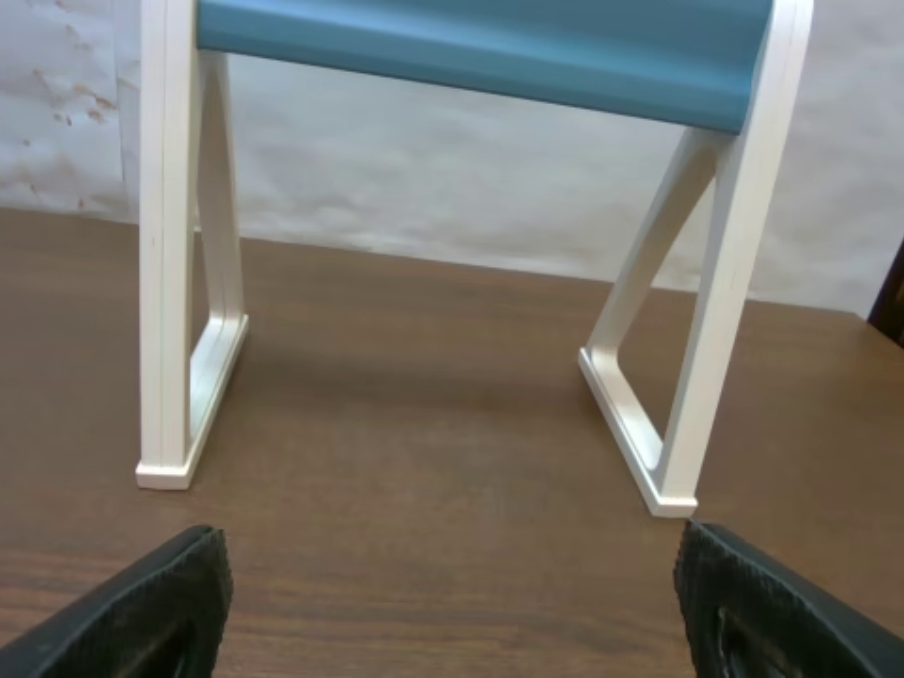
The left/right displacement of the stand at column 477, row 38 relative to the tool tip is 6 millimeters right.
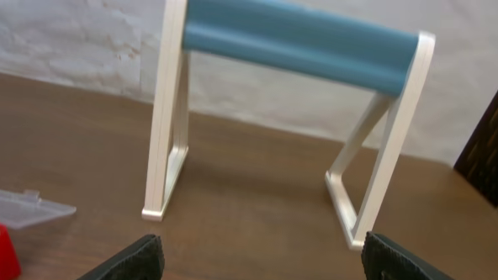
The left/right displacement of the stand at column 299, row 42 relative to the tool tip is 34 millimeters right.
